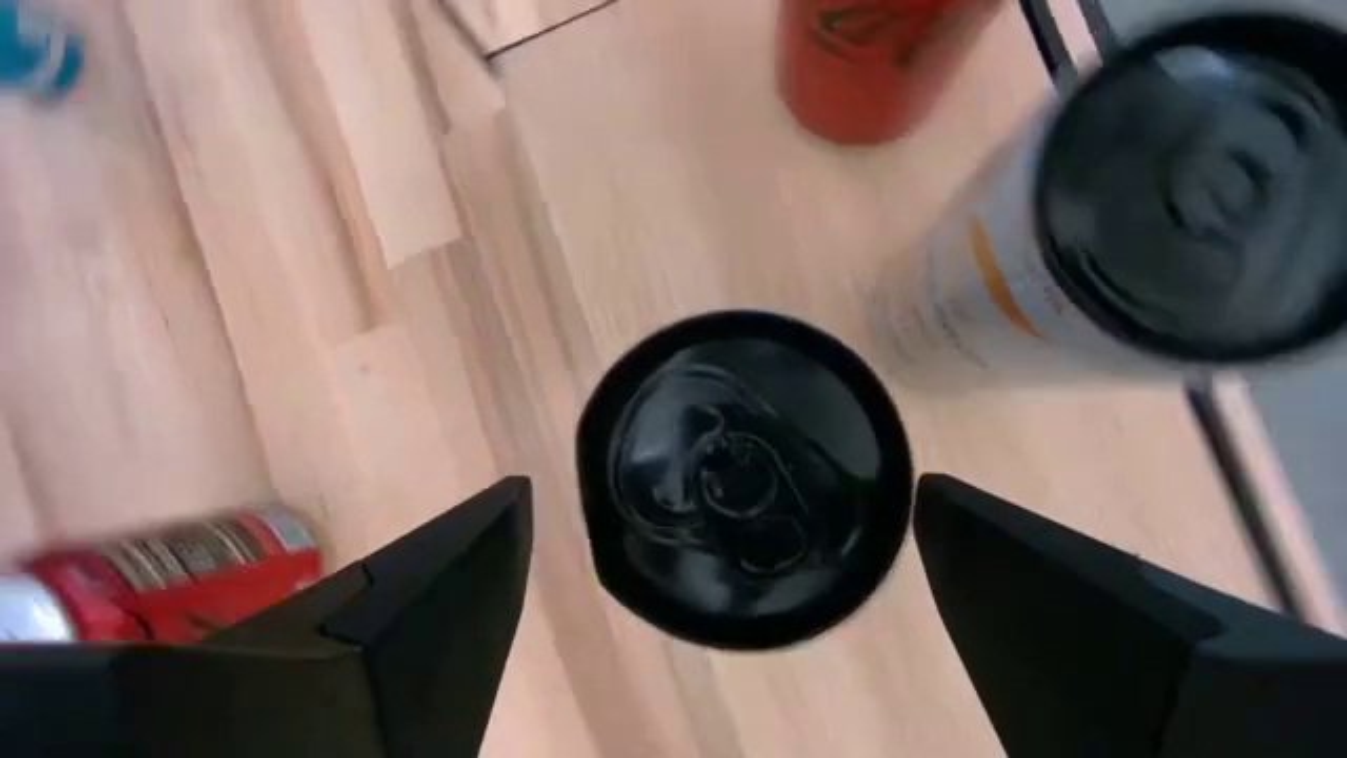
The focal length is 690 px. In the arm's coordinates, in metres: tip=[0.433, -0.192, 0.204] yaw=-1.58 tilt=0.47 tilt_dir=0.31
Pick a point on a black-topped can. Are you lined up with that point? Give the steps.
Black-topped can: at (744, 479)
Going straight down, the gripper lands at: (734, 498)
Error right in the image ~ 0.002 m
Error up in the image ~ 0.003 m
Image right, in the arm's axes = (cos(yaw), sin(yaw)) = (cos(-1.58), sin(-1.58)) = (-0.009, -1.000)
Image up, in the arm's axes = (-sin(yaw), cos(yaw)) = (1.000, -0.009)
Move = error right * image right + error up * image up = 0.002 * (-0.009, -1.000) + 0.003 * (1.000, -0.009) = (0.003, -0.002) m
Target = tip + move = (0.433, -0.192) + (0.003, -0.002) = (0.436, -0.194) m
Distance to move = sqrt(0.003**2 + (-0.002)**2) = 0.004 m
Lined up (within 0.02 m)? 0.004 < 0.02, so yes
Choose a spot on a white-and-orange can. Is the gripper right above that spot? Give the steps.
White-and-orange can: at (1202, 180)
Going straight down, the gripper lands at: (734, 498)
Error right in the image ~ 0.070 m
Error up in the image ~ 0.048 m
Image right, in the arm's axes = (cos(yaw), sin(yaw)) = (cos(-1.58), sin(-1.58)) = (-0.009, -1.000)
Image up, in the arm's axes = (-sin(yaw), cos(yaw)) = (1.000, -0.009)
Move = error right * image right + error up * image up = 0.070 * (-0.009, -1.000) + 0.048 * (1.000, -0.009) = (0.047, -0.070) m
Target = tip + move = (0.433, -0.192) + (0.047, -0.070) = (0.480, -0.262) m
Distance to move = sqrt(0.047**2 + (-0.070)**2) = 0.084 m
Lined up (within 0.02 m)? 0.084 >= 0.02, so no
